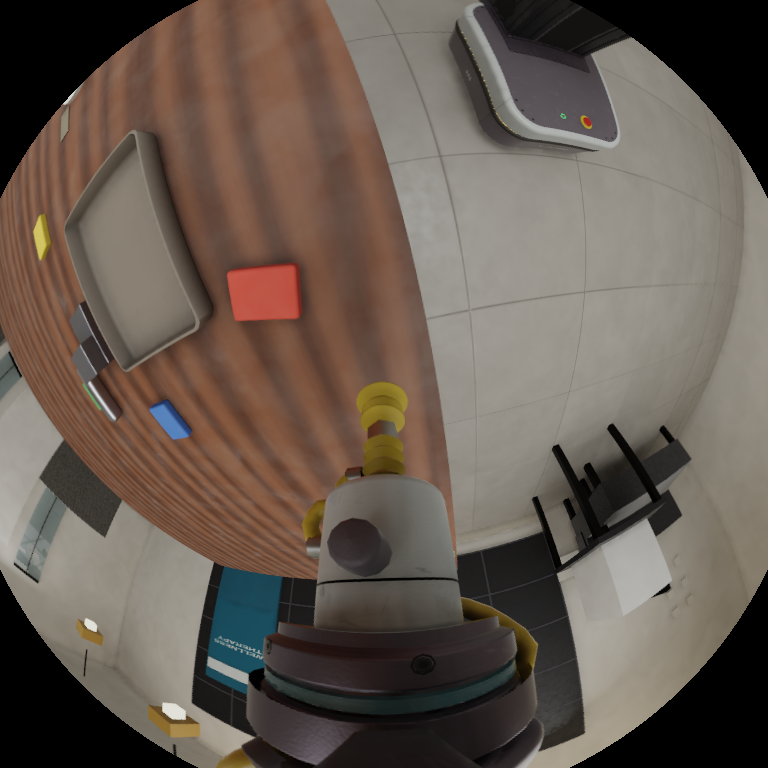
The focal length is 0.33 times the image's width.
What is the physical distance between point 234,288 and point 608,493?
2.489 m

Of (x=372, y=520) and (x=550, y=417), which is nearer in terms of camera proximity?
(x=372, y=520)

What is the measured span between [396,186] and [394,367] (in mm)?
799

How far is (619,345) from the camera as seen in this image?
3.371 feet

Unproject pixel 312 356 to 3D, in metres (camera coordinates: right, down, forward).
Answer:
(-0.056, -0.021, 0.194)

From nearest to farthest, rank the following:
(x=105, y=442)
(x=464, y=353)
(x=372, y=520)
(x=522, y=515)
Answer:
(x=372, y=520), (x=105, y=442), (x=464, y=353), (x=522, y=515)

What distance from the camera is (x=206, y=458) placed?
0.911 feet

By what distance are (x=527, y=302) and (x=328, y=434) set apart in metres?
1.017

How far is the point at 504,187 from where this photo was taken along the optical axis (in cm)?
65.5

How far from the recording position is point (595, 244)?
73.3 centimetres

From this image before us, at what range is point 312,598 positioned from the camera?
2.021m

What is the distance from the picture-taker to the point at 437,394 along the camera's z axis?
0.720 feet

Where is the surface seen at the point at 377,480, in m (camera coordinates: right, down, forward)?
(-0.002, 0.026, 0.067)

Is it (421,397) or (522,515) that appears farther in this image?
(522,515)

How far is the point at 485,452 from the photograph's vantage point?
4.854 ft

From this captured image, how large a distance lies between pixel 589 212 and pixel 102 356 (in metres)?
1.439

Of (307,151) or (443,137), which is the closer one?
(307,151)

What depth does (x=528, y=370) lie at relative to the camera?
112.3 cm

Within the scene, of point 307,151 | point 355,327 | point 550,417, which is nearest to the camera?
point 307,151

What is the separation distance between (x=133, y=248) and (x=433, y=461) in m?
0.368

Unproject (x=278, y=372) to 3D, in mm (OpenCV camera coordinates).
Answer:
(-88, -10, 202)

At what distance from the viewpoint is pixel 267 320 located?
0.573 feet

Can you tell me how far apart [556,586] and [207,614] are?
13.366ft
